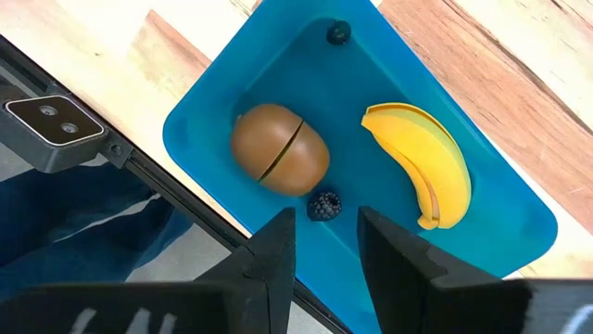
A crop window starts centred on the image; to move it farther from the yellow banana, should it slide right or left?
Left.
With pixel rows counted downward from the top edge, which has the smaller row number, the teal tupperware or the yellow banana?
The teal tupperware.
Swinging the camera right or left would put the yellow banana closer to the centre of view. Which is it?
Right.
